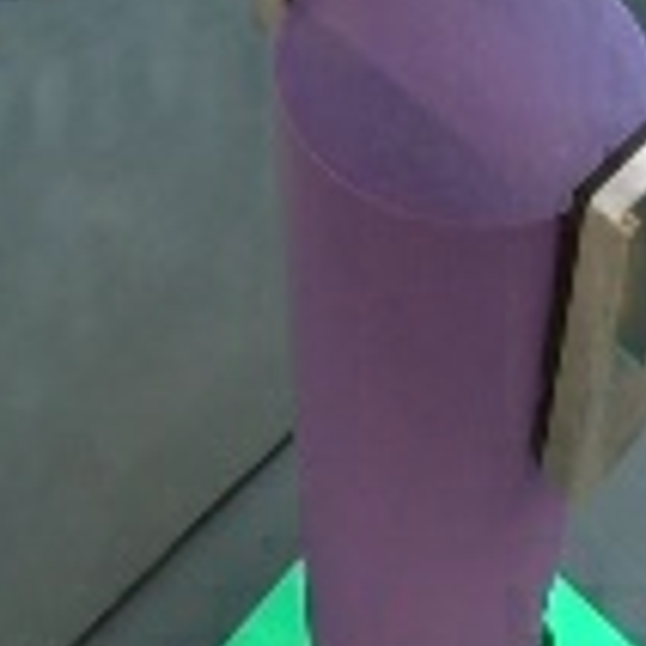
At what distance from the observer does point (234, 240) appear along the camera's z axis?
49.9 centimetres

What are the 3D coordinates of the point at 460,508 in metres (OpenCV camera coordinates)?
(0.020, 0.020, 0.135)

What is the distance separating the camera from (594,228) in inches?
4.28

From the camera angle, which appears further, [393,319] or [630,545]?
[630,545]

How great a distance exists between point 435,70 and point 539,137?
1.6cm

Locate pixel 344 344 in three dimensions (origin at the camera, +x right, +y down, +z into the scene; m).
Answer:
(0.003, 0.002, 0.126)

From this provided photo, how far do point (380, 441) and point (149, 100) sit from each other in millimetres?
368

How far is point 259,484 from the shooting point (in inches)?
19.66

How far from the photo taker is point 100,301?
46.4 cm

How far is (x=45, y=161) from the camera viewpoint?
1.484ft

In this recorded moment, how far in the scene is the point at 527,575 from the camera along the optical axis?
15.2cm

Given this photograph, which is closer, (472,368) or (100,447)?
(472,368)

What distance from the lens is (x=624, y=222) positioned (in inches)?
4.15

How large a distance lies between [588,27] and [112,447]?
1.211ft

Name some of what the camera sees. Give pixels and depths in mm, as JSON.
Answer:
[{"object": "tall matte purple cylinder peg", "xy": [454, 319], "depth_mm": 116}]

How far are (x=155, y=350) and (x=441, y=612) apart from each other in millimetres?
344

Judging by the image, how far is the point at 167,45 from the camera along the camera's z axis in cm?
48.2

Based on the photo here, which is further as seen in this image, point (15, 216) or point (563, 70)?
point (15, 216)
